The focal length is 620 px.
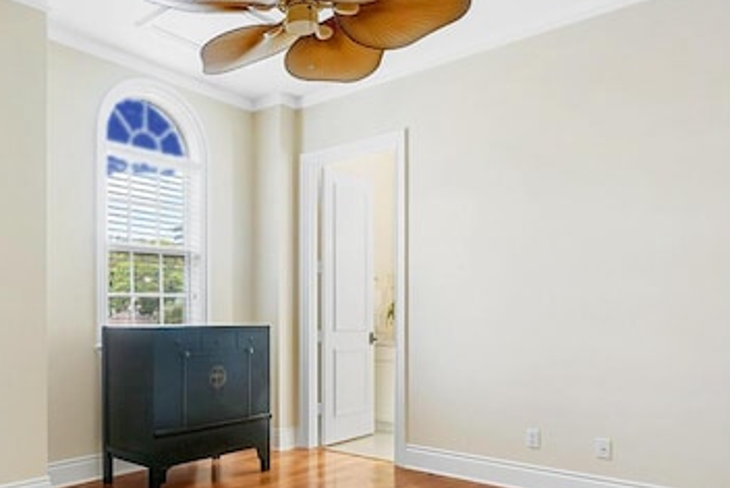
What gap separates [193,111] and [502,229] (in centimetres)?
238

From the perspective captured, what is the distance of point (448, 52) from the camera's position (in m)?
4.43

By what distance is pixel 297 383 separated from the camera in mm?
4980

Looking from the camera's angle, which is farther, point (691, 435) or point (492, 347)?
point (492, 347)

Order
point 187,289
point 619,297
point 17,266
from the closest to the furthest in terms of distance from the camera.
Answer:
point 17,266
point 619,297
point 187,289

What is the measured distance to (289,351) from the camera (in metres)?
4.99

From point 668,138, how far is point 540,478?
6.57ft

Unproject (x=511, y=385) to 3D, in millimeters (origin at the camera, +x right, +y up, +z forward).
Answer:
(879, -887, 3994)

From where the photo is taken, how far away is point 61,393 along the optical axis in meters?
3.59

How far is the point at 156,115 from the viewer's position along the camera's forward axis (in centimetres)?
450

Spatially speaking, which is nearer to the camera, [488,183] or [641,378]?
[641,378]

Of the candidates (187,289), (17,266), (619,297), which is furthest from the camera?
(187,289)

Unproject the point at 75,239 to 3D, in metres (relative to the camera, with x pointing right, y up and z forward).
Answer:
(-1.86, 0.03, 3.78)

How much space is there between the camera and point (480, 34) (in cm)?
422

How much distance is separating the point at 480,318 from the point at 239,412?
168cm

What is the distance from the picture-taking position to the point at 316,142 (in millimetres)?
5114

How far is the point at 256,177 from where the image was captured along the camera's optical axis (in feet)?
16.9

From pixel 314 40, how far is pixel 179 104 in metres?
2.34

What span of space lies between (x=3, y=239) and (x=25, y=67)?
970 mm

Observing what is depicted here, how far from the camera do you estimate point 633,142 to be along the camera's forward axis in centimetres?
374

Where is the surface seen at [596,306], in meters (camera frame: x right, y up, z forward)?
(1.26, -0.37, 3.76)

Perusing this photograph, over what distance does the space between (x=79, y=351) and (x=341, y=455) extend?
2120mm

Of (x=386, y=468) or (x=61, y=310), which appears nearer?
(x=61, y=310)
